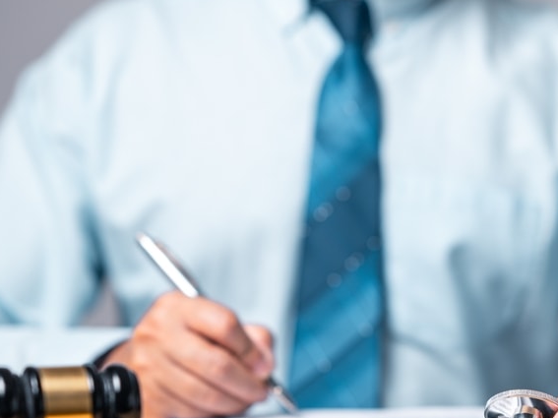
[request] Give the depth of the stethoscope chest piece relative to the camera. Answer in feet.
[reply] 2.7
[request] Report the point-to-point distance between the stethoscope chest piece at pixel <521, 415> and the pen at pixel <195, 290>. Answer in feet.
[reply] 1.1
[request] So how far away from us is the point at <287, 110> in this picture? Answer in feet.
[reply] 4.9
